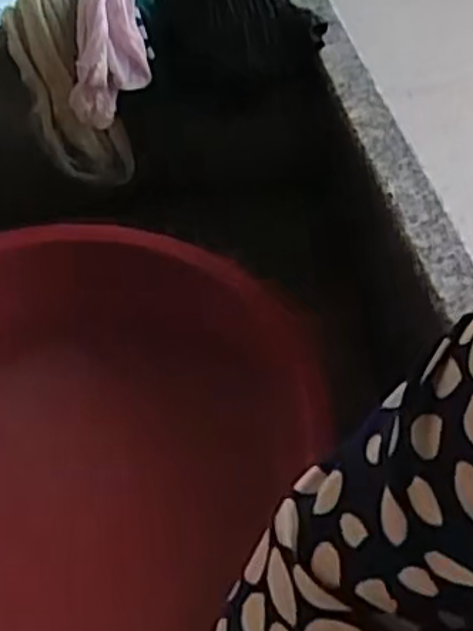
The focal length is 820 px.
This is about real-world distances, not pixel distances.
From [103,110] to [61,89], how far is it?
0.130ft

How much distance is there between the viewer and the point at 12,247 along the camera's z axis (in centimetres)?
64.7

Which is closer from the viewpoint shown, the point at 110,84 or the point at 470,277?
the point at 470,277

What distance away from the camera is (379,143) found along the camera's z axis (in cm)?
59.5

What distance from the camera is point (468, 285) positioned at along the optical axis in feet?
1.67

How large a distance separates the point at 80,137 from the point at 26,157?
0.459 feet

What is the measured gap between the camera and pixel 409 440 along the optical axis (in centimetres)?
25.3

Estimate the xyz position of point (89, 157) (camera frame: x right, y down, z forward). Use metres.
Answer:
(-0.129, -0.139, 0.714)

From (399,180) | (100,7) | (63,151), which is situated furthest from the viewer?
(63,151)

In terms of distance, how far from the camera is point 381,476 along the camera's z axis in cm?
25.7

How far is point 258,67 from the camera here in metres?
0.69

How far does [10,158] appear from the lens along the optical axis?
0.81 metres

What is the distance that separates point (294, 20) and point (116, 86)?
0.16 metres

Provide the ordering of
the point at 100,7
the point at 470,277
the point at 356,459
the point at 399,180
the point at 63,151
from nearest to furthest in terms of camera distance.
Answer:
1. the point at 356,459
2. the point at 470,277
3. the point at 399,180
4. the point at 100,7
5. the point at 63,151

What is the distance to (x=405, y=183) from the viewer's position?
56.6cm

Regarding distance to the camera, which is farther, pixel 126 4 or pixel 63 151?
pixel 63 151

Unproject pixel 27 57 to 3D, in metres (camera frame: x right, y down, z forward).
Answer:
(-0.169, -0.209, 0.656)

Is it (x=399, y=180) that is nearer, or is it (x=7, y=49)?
(x=399, y=180)

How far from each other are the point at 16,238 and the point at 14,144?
0.18 metres

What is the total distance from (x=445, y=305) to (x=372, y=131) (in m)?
0.17

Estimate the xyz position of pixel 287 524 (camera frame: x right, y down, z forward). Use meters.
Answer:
(0.017, 0.070, 0.283)

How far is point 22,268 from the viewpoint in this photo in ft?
2.17

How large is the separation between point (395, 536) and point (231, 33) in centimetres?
51.4
